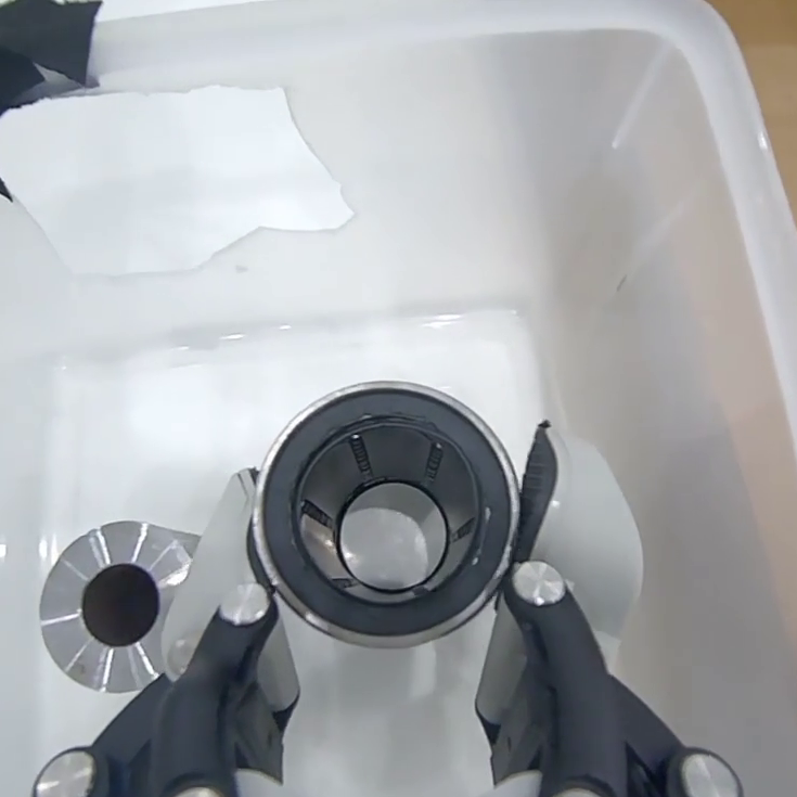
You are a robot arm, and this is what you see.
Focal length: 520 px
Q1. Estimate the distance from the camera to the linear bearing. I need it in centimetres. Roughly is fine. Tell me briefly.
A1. The depth is 10 cm.

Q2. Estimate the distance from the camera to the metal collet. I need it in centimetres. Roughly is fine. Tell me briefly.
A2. The depth is 12 cm.

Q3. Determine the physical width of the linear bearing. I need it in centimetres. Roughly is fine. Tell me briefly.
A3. Maybe 5 cm.

